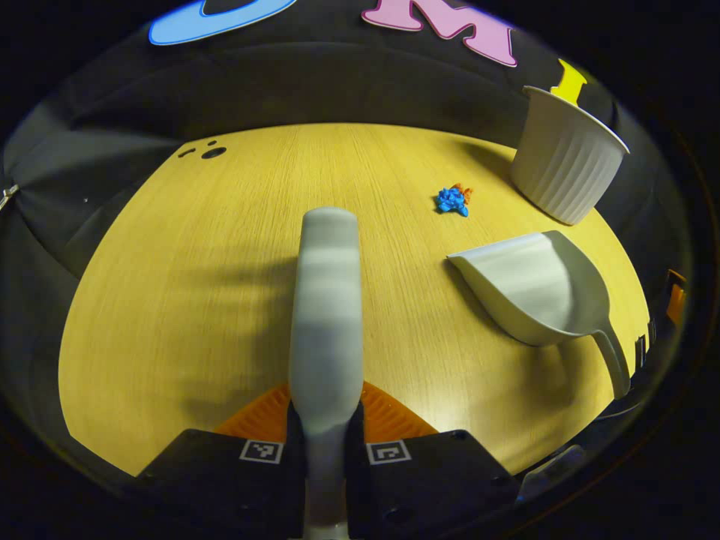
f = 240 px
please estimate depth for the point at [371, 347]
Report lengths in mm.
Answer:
184 mm
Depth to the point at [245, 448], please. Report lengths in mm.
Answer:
54 mm
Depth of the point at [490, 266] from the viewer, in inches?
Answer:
9.5 in
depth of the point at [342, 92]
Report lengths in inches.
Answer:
15.6 in
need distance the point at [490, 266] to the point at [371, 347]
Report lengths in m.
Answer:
0.168 m
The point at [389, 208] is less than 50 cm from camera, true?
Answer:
Yes
